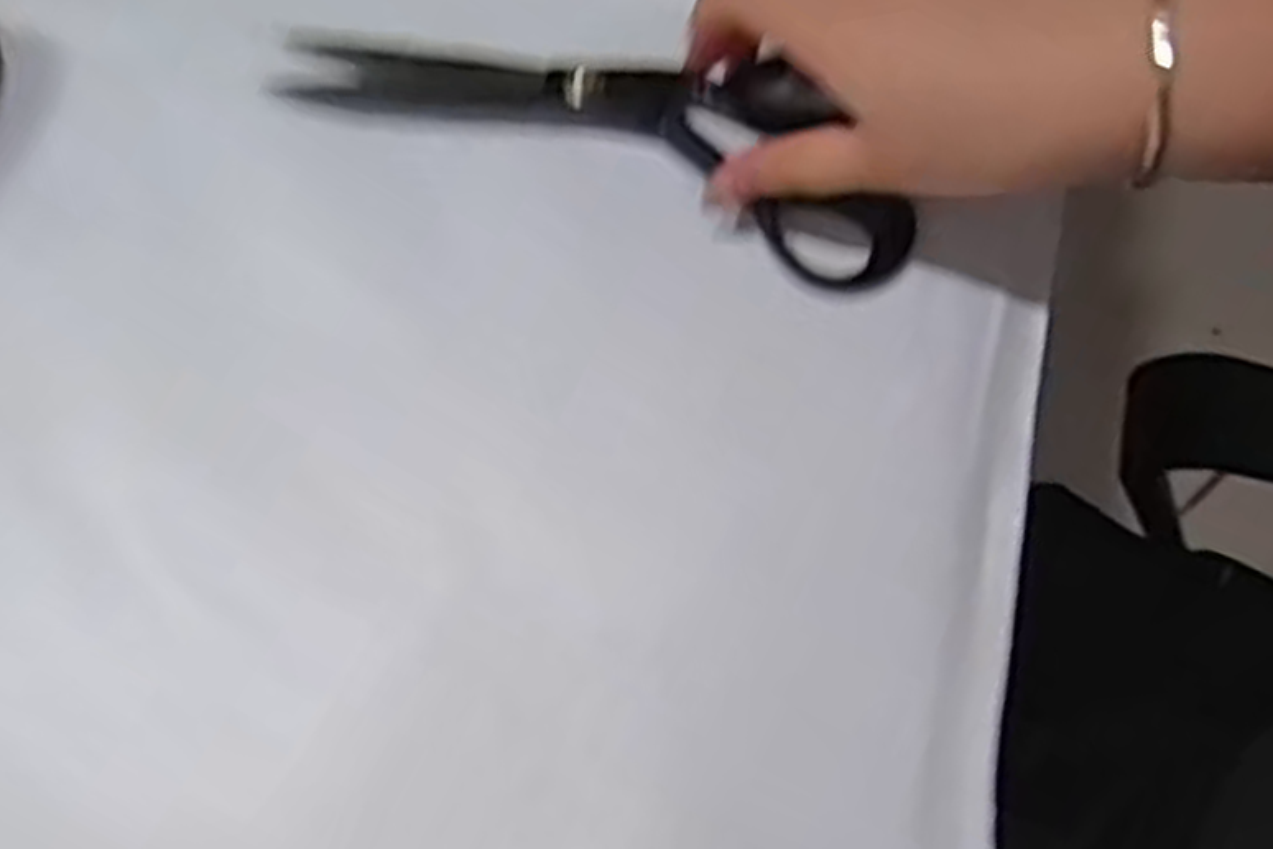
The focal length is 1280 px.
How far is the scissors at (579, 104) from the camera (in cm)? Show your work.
Opposite edges: (300, 38), (911, 260)
True size parallel to the image plane ≈ 24.0 cm
Size in the image = sqrt((911 - 300)^2 + (260 - 38)^2) = 650 px
Depth = focal length * true size / size in the image = 1280 * 24.0 / 650 = 47.3 cm
